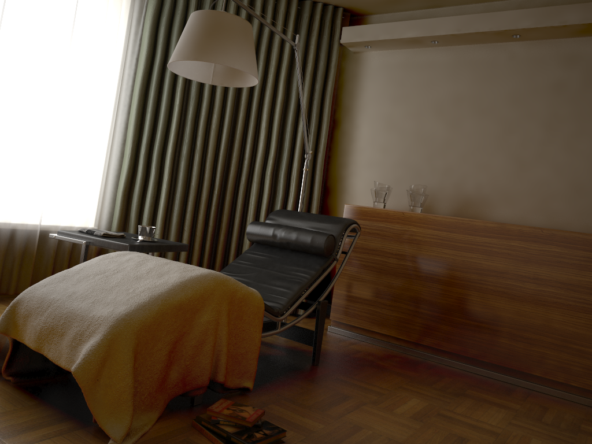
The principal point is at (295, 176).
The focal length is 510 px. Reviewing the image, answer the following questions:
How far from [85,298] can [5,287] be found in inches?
67.7

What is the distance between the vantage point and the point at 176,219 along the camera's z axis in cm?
375

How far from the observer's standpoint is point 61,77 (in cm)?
337

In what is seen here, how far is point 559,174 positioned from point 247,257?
2058mm

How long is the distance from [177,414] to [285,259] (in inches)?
46.0

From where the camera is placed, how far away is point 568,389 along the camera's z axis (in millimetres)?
2745

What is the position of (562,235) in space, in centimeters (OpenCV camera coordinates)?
(148, 33, 283)

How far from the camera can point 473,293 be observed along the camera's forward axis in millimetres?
3052

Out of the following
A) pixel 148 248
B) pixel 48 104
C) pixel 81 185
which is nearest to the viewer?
pixel 148 248

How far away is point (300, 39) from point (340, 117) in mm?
711

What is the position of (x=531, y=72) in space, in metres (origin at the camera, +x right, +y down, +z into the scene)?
(1.59, -0.70, 3.46)

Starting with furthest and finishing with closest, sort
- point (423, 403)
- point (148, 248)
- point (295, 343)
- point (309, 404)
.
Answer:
point (295, 343), point (148, 248), point (423, 403), point (309, 404)

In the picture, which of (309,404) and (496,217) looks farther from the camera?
(496,217)

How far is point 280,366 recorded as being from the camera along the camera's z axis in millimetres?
2627

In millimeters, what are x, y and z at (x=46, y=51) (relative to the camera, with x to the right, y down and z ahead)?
(-1610, -806, 3296)

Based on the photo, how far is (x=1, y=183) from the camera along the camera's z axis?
3.11 m

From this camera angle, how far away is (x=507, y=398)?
8.57ft

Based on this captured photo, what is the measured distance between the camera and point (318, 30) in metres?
4.08

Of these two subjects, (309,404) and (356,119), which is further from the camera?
(356,119)

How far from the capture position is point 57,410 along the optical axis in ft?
5.84

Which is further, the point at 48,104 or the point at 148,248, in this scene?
the point at 48,104

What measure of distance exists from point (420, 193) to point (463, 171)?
42cm

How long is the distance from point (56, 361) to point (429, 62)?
3.18m
